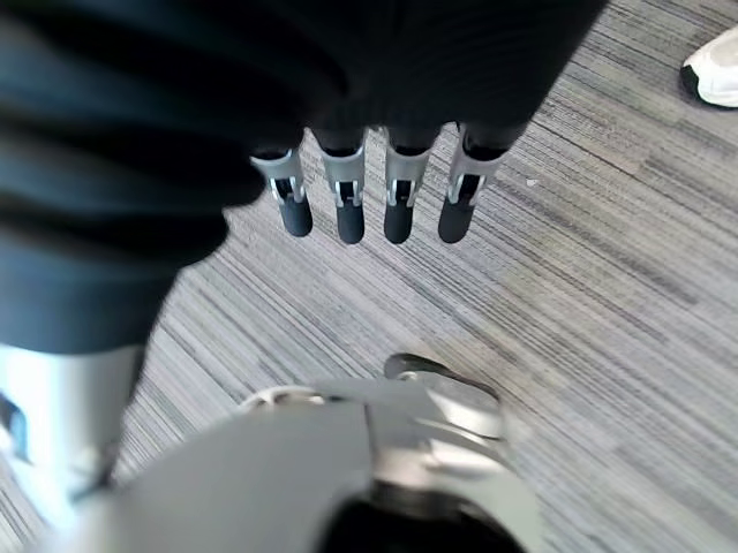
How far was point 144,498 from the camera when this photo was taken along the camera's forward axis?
0.109 meters

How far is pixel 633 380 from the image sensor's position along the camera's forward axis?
0.499m

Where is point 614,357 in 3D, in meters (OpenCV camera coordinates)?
(0.363, 0.088, 0.506)

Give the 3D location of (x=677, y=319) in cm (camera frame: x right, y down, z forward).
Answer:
(43.4, 3.4, 48.5)

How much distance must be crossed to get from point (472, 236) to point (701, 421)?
386mm

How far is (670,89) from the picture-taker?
1.643 ft

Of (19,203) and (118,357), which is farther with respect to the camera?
(118,357)

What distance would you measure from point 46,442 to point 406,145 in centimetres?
15.2

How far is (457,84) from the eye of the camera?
77 mm

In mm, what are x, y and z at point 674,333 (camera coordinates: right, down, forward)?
(431, 53, 486)

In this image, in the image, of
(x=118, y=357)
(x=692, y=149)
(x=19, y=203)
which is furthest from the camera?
(x=692, y=149)

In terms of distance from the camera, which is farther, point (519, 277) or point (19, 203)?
point (519, 277)

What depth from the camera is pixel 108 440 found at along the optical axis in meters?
0.105

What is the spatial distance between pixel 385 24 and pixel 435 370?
0.543 m

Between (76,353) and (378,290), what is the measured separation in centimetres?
53.1

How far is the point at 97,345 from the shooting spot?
9.1 cm

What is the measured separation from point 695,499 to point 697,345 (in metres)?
0.205

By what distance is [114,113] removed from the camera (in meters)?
0.054

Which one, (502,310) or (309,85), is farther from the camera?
(502,310)

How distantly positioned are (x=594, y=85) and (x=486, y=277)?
0.316m

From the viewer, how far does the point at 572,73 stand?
1.779 feet

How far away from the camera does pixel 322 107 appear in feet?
0.286

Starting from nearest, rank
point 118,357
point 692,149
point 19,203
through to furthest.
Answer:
1. point 19,203
2. point 118,357
3. point 692,149
